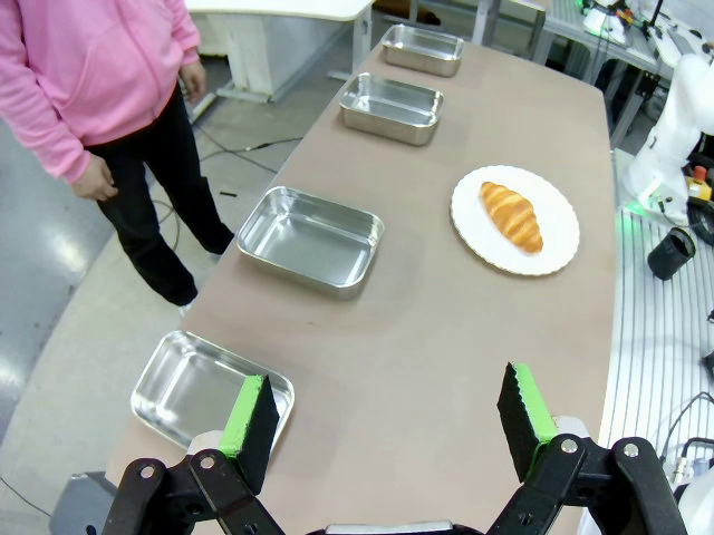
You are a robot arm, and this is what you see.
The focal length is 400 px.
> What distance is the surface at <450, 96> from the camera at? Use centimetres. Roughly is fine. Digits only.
80
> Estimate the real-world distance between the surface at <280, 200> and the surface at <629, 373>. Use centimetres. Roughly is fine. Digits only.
71
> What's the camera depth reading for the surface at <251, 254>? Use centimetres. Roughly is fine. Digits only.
53
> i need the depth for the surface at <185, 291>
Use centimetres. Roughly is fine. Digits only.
144
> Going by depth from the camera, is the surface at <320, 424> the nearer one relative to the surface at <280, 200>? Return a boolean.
true
